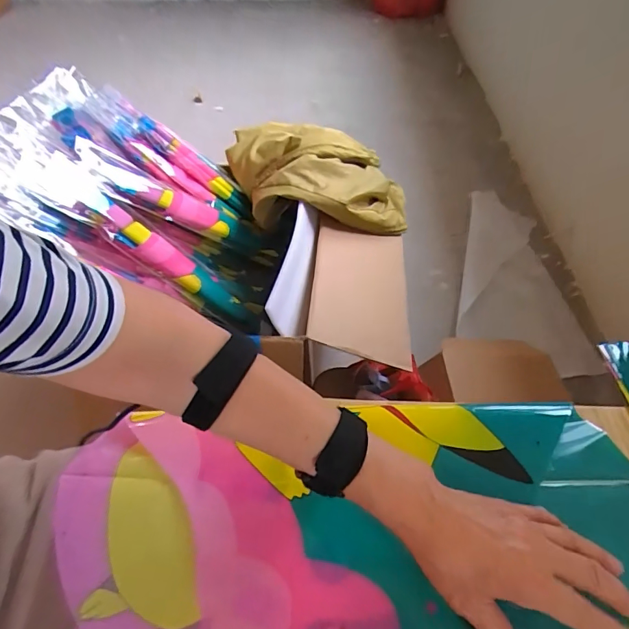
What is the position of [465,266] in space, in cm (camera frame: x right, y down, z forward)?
(44.0, -14.0, 130.9)

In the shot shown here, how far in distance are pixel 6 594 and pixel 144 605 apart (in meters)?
0.100

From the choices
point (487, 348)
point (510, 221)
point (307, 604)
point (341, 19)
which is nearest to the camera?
point (307, 604)

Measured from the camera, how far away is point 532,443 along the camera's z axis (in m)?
0.419

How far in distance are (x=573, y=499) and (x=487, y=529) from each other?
139 millimetres

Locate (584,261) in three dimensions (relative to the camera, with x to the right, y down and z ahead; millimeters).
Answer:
(792, -155, 1320)

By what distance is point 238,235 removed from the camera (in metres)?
1.032

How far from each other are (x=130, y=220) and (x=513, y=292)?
3.357 feet

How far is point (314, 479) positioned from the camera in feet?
1.022

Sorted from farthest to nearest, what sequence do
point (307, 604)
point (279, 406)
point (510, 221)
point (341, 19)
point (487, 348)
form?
point (341, 19)
point (510, 221)
point (487, 348)
point (307, 604)
point (279, 406)

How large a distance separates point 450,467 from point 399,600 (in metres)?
0.119

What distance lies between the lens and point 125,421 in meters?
0.430

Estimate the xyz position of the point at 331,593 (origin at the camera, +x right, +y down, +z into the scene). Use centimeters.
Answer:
(1.3, 22.1, 35.7)

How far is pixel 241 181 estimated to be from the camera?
1064 millimetres

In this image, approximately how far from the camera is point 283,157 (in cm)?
95.2

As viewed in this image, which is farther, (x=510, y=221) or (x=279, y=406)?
(x=510, y=221)

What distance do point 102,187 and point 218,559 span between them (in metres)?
0.632

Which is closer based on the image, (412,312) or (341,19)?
(412,312)

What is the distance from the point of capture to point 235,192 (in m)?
1.029

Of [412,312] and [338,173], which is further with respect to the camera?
[412,312]

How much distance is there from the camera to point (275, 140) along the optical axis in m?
1.033

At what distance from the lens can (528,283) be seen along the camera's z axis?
4.259 ft

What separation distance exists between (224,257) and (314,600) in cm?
78.8
